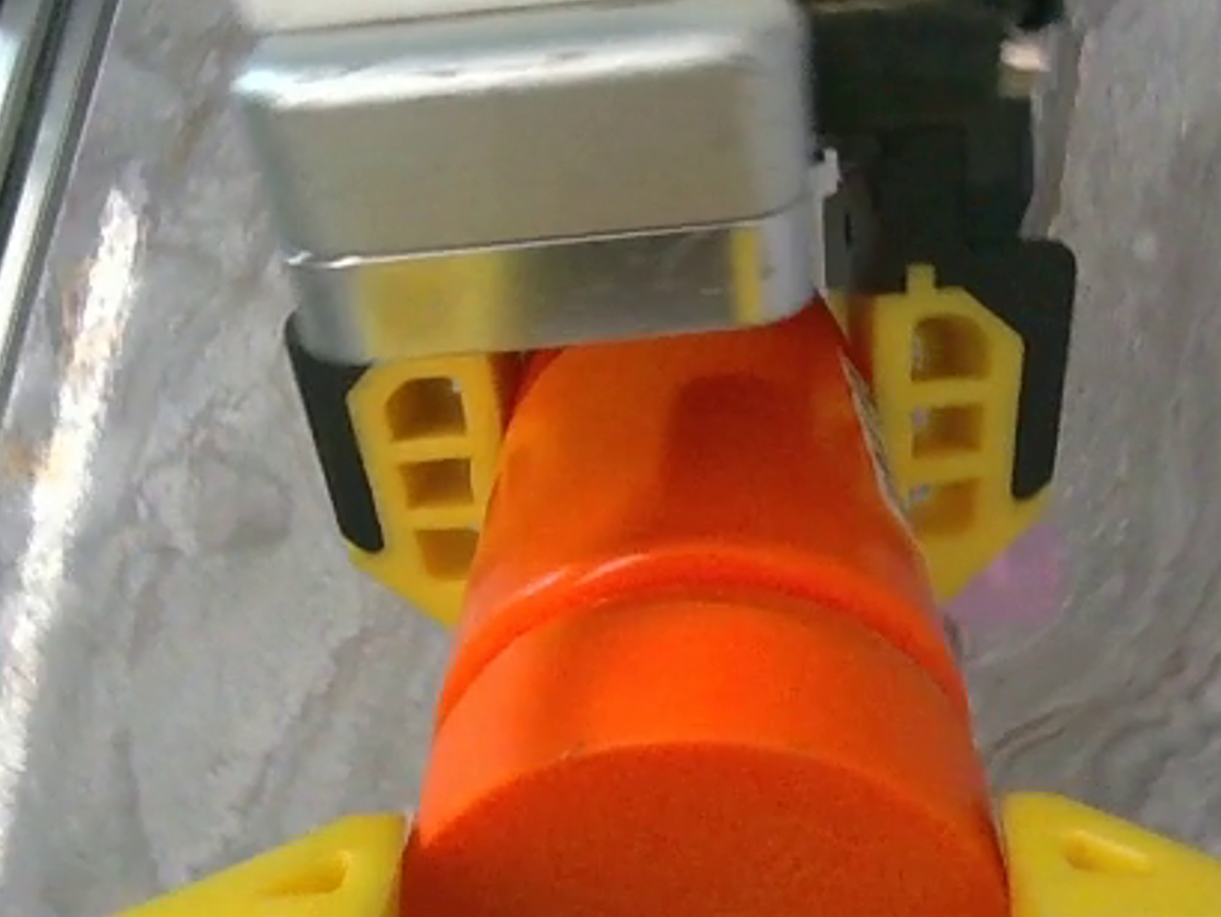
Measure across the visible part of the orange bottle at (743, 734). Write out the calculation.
Physical size ≈ 4.3 cm
Edge pixels: (423, 792), (962, 695)
Size in pixels = √((962 - 423)² + (792 - 695)²) = 548 px
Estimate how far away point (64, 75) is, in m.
0.37
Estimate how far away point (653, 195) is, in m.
0.08
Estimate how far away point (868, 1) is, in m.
0.09
